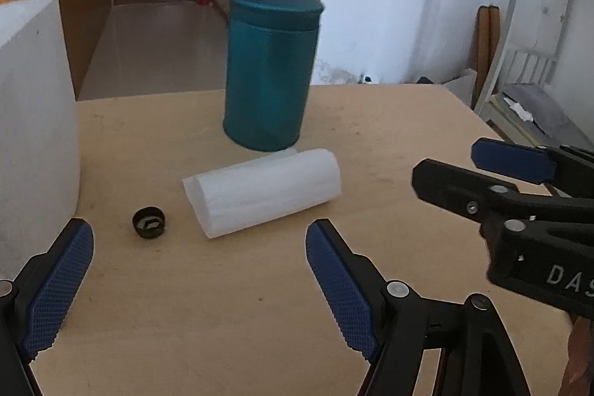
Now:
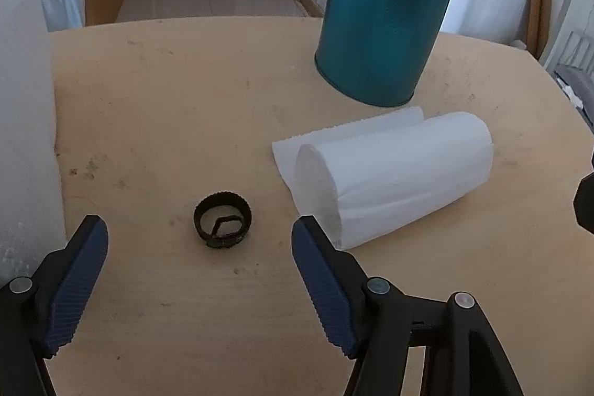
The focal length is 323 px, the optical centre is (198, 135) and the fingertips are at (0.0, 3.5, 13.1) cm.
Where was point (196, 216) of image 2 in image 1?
[134, 221]
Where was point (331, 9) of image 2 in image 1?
[229, 89]
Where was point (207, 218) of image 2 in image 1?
[140, 222]
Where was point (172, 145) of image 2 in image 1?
[120, 183]
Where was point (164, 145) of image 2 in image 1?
[116, 183]
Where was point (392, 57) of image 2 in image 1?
[270, 118]
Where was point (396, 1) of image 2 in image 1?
[267, 82]
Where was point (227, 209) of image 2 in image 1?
[152, 217]
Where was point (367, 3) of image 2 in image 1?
[248, 85]
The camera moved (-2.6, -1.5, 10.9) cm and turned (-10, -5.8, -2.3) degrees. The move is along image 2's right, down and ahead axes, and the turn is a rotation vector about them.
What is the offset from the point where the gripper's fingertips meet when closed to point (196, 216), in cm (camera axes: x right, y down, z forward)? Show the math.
In image 1: (134, 221)
Lens distortion: small
Corrected for the turn = (134, 221) rotated by (10, 5.8, 2.3) degrees = (167, 160)
Shift in y = 160 - 216 = -56 px
Pixels from centre = 160 - 135 = 25 px
Depth = (focal length × move down - pixels from centre × move ahead) / shift = (323 × (-1.5) - 25 × 10.9) / (-56) = (-484.5 - 272.5) / (-56) = -757 / (-56) = 13.5 cm
Right of the camera = (x - centre x) × depth / focal length = (196 - 198) × 13.5 / 323 = -0.1 cm
Down from the camera = (y - centre y) × depth / focal length = (216 - 135) × 13.5 / 323 = 3.4 cm
From the fingertips = (right, down, depth) - fingertips = (-0.1, 3.4, 13.5) - (0.0, 3.5, 13.1) = (-0.1, -0.1, 0.4) cm
Between the fingers? yes
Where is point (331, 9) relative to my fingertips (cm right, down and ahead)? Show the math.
In image 1: (229, 89)
Lens distortion: too large to triangulate
Depth by eye ≈ 19.1 cm
Right of the camera ≈ 8.9 cm
Down from the camera ≈ -8.5 cm
From the fingertips = (right, down, depth) - fingertips = (8.9, -8.5, 19.1) - (0.0, 3.5, 13.1) = (8.9, -12.0, 6.0) cm
Between the fingers? no
